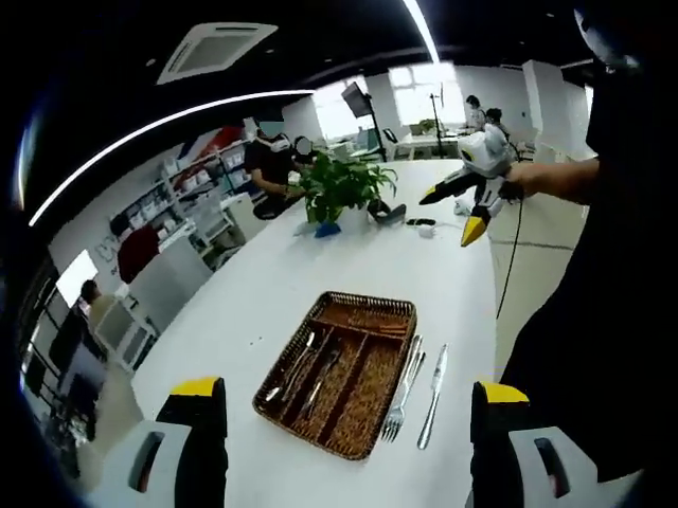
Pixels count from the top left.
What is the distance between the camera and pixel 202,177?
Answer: It's about 386 cm away.
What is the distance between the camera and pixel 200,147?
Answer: It's about 370 cm away.
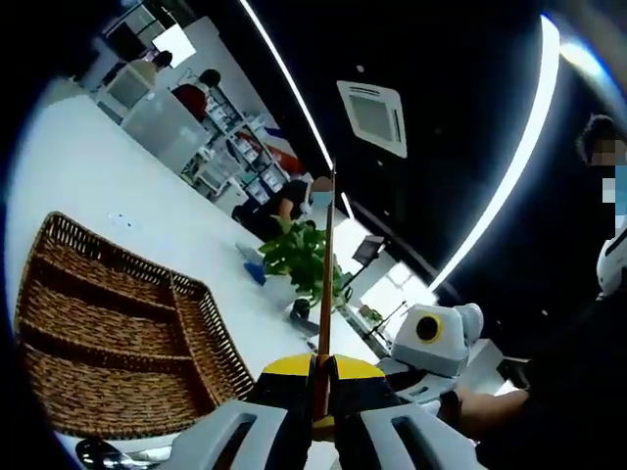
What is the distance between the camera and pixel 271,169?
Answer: It's about 499 cm away.
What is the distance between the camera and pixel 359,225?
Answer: It's about 604 cm away.
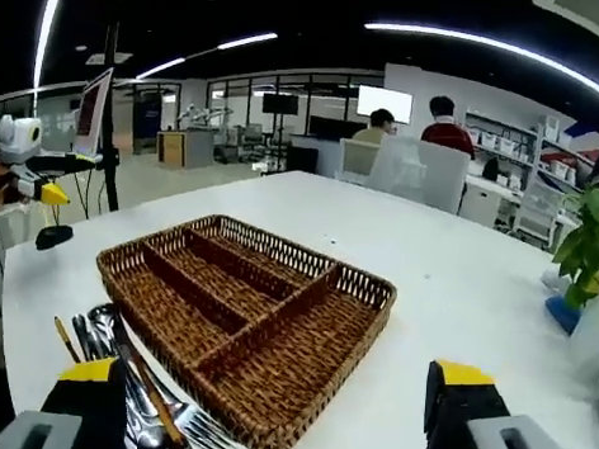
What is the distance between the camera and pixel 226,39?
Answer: It's about 410 cm away.
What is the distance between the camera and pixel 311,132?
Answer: It's about 519 cm away.
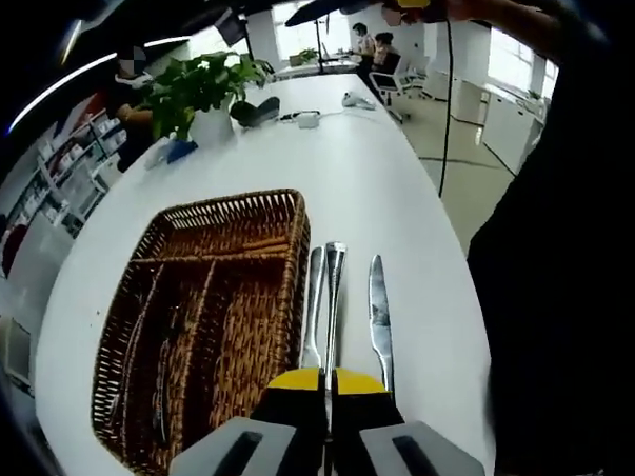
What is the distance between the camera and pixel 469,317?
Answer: It's about 18 cm away.
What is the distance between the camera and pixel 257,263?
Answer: It's about 21 cm away.
